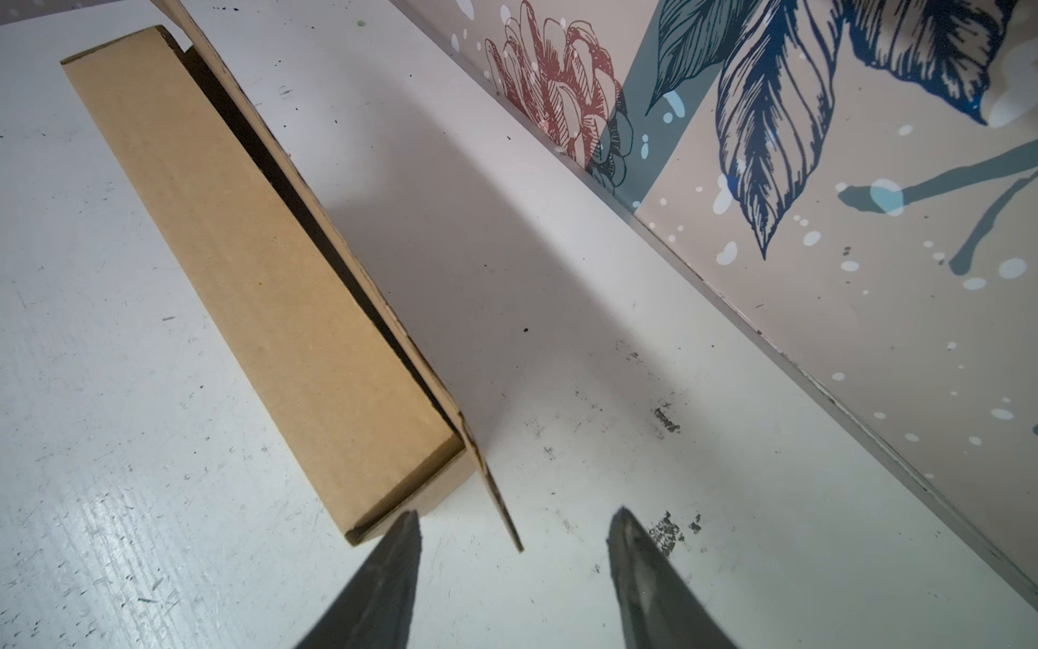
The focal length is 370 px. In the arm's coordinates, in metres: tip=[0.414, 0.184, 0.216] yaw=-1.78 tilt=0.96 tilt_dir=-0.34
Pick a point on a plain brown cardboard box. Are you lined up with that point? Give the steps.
Plain brown cardboard box: pixel (369, 420)
Spot straight below the gripper: (460, 525)
Error right in the picture ~ -0.048 m
Error up in the picture ~ 0.033 m
Picture right, in the arm's axes = (cos(yaw), sin(yaw)) = (cos(-1.78), sin(-1.78)) = (-0.208, -0.978)
Picture up, in the arm's axes = (-sin(yaw), cos(yaw)) = (0.978, -0.208)
Move = error right * picture right + error up * picture up = -0.048 * (-0.208, -0.978) + 0.033 * (0.978, -0.208) = (0.042, 0.040) m
New position = tip + move = (0.414, 0.184) + (0.042, 0.040) = (0.456, 0.224) m
Distance to move = sqrt(0.042**2 + 0.040**2) = 0.058 m
Lined up (within 0.02 m)? 0.058 >= 0.02, so no
